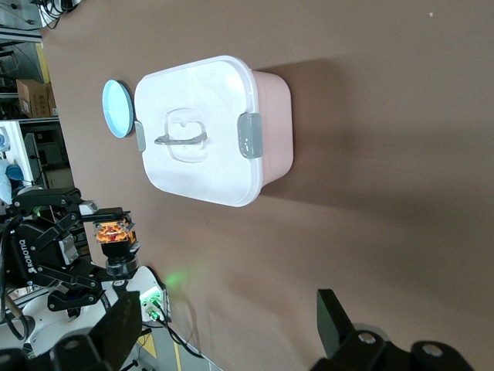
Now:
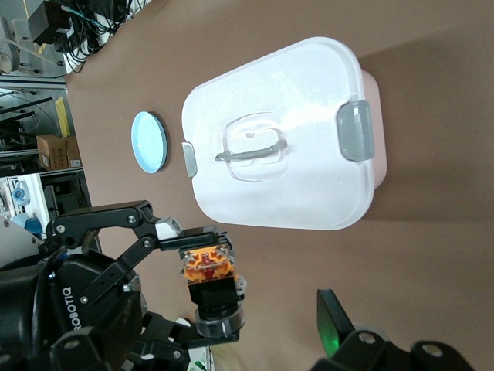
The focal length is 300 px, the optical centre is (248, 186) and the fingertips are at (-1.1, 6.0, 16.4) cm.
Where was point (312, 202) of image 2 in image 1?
[221, 184]
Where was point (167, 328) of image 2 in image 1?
[90, 268]
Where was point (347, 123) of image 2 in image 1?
[243, 128]
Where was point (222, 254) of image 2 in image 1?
[121, 226]
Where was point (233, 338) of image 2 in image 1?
[128, 276]
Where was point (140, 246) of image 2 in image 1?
[69, 218]
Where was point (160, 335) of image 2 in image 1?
[83, 272]
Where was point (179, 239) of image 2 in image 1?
[94, 215]
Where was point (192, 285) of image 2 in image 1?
[102, 244]
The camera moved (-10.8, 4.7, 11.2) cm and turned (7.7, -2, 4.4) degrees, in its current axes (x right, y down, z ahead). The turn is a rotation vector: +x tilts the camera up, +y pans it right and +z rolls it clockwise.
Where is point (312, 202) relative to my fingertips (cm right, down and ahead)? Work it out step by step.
Match in image 1: (221, 184)
Lens distortion: small
Without the rotation = (221, 184) rotated by (-7.7, 2, -4.4) degrees = (233, 226)
Disparity in x = 233 - 312 = -79 px
Pixels from centre = 233 - 248 = -15 px
Depth = (focal length * move right - pixels from centre * move ahead) / disparity = (300 * (-10.8) - (-15) * 11.2) / (-79) = (-3240 - (-168)) / (-79) = -3072 / (-79) = 38.9 cm
Right of the camera = (x - centre x) * depth / focal length = (312 - 248) * 38.9 / 300 = 8.3 cm
Down from the camera = (y - centre y) * depth / focal length = (202 - 186) * 38.9 / 300 = 2.1 cm
From the fingertips = (right, down, depth) - fingertips = (8.3, 2.1, 38.9) - (-1.1, 6.0, 16.4) = (9.4, -3.9, 22.5) cm
Between the fingers? no
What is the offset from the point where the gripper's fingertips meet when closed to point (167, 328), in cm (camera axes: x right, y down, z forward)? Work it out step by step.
Match in image 1: (90, 268)
Lens distortion: small
Without the rotation = (90, 268) rotated by (-7.7, 2, -4.4) degrees = (104, 323)
Disparity in x = 104 - 167 = -63 px
Pixels from centre = 104 - 248 = -144 px
Depth = (focal length * move right - pixels from centre * move ahead) / disparity = (300 * (-10.8) - (-144) * 11.2) / (-63) = (-3240 - (-1612.8)) / (-63) = -1627.2 / (-63) = 25.8 cm
Right of the camera = (x - centre x) * depth / focal length = (167 - 248) * 25.8 / 300 = -7.0 cm
Down from the camera = (y - centre y) * depth / focal length = (328 - 186) * 25.8 / 300 = 12.2 cm
From the fingertips = (right, down, depth) - fingertips = (-7.0, 12.2, 25.8) - (-1.1, 6.0, 16.4) = (-5.9, 6.2, 9.4) cm
Between the fingers? no
